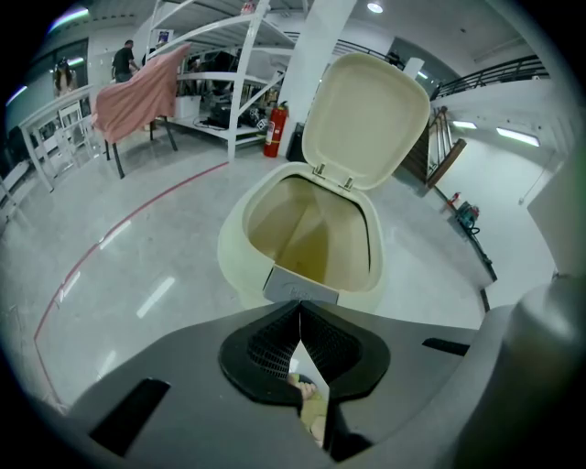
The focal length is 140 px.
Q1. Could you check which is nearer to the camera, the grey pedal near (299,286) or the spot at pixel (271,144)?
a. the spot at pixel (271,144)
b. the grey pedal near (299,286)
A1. b

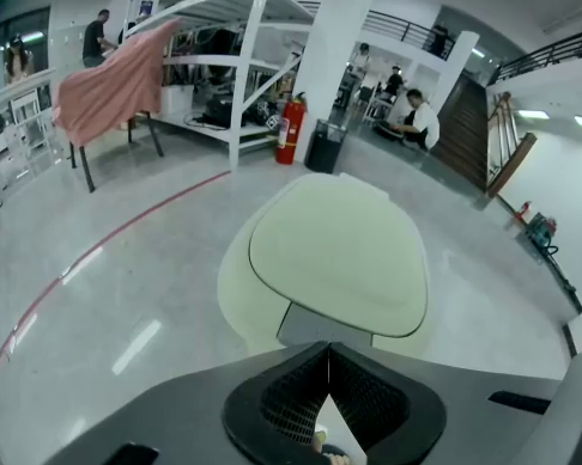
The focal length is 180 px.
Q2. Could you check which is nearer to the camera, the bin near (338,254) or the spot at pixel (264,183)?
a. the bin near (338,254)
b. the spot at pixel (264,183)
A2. a

